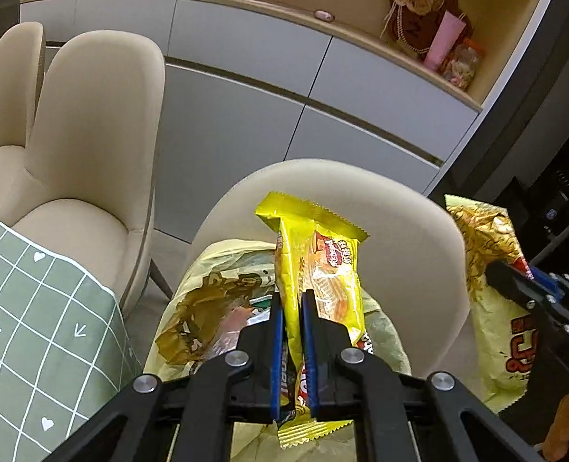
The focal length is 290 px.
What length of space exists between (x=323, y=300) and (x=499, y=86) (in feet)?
2.52

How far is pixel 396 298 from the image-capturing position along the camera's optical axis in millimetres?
344

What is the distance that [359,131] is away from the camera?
2.356ft

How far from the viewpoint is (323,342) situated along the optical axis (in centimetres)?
8.5

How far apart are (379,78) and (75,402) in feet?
2.59

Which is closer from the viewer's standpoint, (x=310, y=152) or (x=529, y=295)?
(x=529, y=295)

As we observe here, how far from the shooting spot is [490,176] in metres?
2.10

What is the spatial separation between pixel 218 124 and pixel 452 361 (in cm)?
151.8

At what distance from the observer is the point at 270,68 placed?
2.141 feet

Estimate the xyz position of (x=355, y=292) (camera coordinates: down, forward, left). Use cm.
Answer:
(3.1, 14.2, -3.6)

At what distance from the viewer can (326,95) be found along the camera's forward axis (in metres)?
0.68

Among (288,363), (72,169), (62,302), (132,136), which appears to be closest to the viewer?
(288,363)

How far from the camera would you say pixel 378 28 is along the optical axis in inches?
28.60

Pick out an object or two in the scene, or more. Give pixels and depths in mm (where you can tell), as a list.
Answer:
- open pale yellow plastic bag [216,309]: 241 mm
- green checked cloth [7,309]
- noodle packet [496,332]: 146 mm
- beige chair [426,271]: 327 mm
- yellow wafer packet [321,261]: 140 mm

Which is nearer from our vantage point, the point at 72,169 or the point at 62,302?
the point at 62,302

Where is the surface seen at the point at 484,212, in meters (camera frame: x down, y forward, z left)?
(-0.012, 0.156, -0.128)

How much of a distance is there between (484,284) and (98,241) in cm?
76.0

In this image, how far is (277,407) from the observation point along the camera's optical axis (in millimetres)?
66
